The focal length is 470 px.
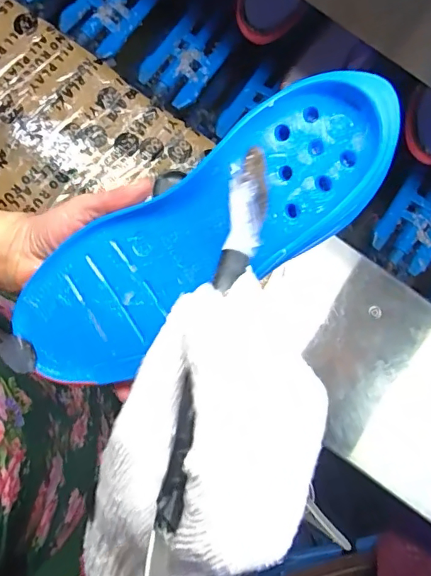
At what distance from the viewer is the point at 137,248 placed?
29.1 cm

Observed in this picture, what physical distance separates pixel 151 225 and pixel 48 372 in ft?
0.382

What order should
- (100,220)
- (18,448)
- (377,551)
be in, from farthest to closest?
(377,551) → (18,448) → (100,220)

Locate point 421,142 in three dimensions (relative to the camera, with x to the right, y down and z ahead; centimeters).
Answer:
(25.9, -18.5, 57.5)

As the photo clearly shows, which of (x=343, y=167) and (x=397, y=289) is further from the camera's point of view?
(x=397, y=289)

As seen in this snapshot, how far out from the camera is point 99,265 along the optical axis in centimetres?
29.9

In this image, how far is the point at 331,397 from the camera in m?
0.628

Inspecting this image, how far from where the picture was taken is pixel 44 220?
0.322m

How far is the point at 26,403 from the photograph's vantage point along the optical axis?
41.8 cm

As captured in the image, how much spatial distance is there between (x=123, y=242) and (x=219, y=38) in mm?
516

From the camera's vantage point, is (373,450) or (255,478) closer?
(255,478)

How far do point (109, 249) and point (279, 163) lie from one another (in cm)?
11.8

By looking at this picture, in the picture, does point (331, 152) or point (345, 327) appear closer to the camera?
point (331, 152)

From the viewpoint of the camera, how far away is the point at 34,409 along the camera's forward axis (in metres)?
0.431

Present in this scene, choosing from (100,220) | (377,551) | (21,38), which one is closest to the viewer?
(100,220)

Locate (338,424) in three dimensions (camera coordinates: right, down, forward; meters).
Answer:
(0.153, 0.165, 0.621)

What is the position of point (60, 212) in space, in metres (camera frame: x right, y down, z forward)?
(-0.104, -0.052, 0.312)

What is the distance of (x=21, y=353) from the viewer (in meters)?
0.317

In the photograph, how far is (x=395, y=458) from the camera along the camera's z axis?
1454 millimetres

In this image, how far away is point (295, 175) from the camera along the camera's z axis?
256mm

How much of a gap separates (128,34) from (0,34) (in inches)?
6.98

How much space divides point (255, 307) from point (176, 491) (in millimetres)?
80

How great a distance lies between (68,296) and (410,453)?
1.398 metres
